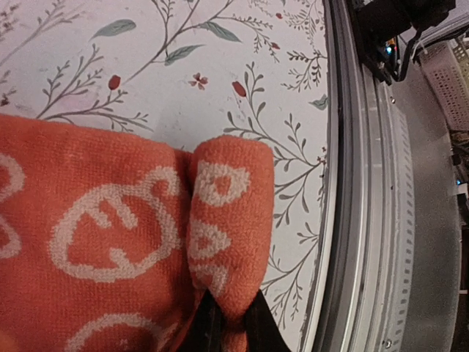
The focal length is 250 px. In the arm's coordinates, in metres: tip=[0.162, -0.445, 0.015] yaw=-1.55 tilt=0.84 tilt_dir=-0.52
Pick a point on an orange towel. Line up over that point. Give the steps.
Orange towel: pixel (121, 225)
Where the gripper would land: (216, 291)
Offset right in the picture: about -0.044 m
Offset up in the picture: about 0.029 m
Picture right, in the arm's axes = (cos(yaw), sin(yaw)) = (cos(-1.55), sin(-1.55)) = (0.021, -1.000)
Picture up, in the arm's axes = (-sin(yaw), cos(yaw)) = (1.000, 0.021)
Move = offset right * picture right + offset up * picture up = -0.044 * (0.021, -1.000) + 0.029 * (1.000, 0.021) = (0.028, 0.045) m
Goal = tip + move = (0.162, -0.445) + (0.028, 0.045) = (0.190, -0.400) m
Length of the move = sqrt(0.028^2 + 0.045^2) = 0.053 m
Lined up already (within 0.02 m)? 0.053 >= 0.02, so no
